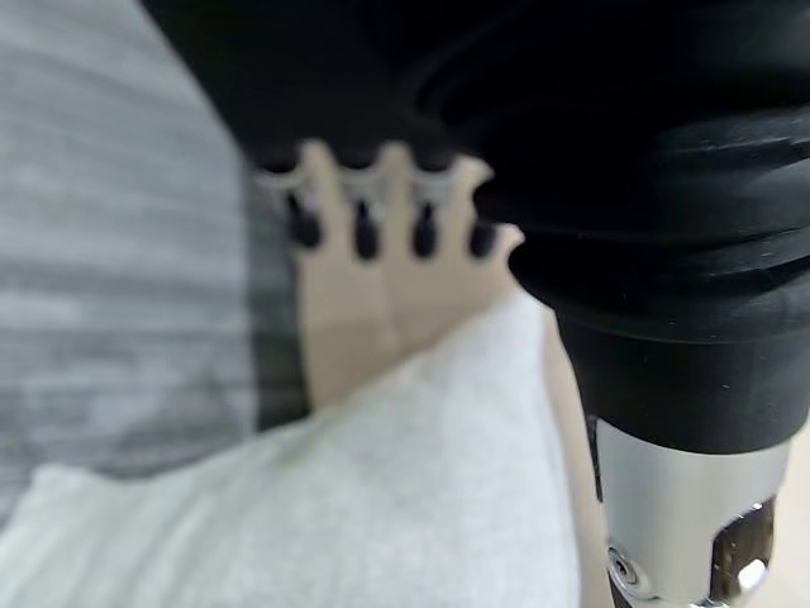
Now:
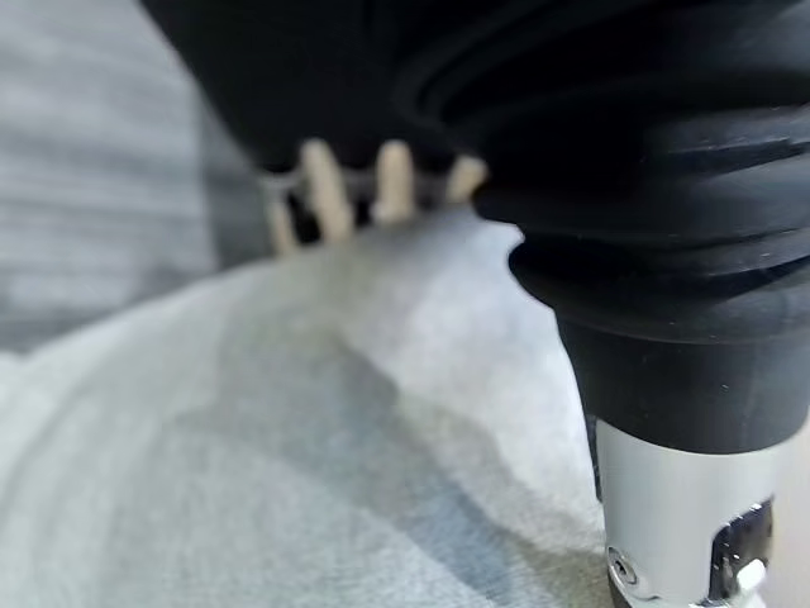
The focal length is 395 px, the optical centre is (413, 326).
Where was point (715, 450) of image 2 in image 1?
on the gripper
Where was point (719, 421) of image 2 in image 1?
on the gripper
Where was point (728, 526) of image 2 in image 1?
on the gripper
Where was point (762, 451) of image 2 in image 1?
on the gripper
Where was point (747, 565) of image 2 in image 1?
on the gripper
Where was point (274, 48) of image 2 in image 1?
on the gripper
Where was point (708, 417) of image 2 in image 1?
on the gripper
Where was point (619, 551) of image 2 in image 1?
on the gripper
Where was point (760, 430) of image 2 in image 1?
on the gripper
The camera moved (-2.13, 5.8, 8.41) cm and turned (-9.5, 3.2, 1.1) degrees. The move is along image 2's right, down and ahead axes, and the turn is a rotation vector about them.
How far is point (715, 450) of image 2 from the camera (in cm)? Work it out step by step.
Same point in image 1: it moves with the camera, so can't triangulate
Depth ≈ 6.9 cm
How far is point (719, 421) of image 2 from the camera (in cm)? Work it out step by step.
Same point in image 1: it moves with the camera, so can't triangulate
Depth ≈ 6.6 cm
